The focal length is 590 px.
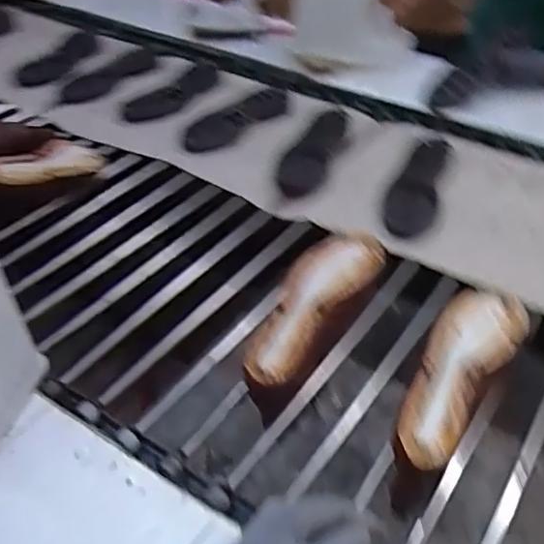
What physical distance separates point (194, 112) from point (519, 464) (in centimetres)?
83.5

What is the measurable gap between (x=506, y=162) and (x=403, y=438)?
0.641 m

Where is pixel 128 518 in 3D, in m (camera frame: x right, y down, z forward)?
(-0.122, 0.210, 0.505)

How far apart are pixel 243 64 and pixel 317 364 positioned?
0.835m

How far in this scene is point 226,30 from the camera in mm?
1392

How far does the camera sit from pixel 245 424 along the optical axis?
0.758 m

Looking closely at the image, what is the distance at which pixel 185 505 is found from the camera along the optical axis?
1.700 ft

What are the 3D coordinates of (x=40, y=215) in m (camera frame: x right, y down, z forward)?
(-0.348, -0.085, 0.901)

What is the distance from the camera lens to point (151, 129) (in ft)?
3.655

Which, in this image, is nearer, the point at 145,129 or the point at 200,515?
the point at 200,515

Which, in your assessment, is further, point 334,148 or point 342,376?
point 334,148

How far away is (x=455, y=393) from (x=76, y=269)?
530 mm

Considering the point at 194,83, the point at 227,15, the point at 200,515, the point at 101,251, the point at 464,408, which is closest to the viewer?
the point at 200,515

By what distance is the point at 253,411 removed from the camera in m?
0.758

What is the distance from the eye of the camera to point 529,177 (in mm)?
958

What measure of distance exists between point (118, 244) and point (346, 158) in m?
0.408

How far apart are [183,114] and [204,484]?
0.754 meters

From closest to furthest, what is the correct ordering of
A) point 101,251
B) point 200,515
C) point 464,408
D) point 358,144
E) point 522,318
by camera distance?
point 200,515, point 464,408, point 522,318, point 101,251, point 358,144

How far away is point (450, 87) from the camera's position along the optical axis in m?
1.121

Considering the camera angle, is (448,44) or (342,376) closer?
(342,376)

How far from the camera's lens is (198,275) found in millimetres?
801

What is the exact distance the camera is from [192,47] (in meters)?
1.324

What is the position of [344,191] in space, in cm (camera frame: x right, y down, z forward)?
(11.2, -12.5, 90.7)
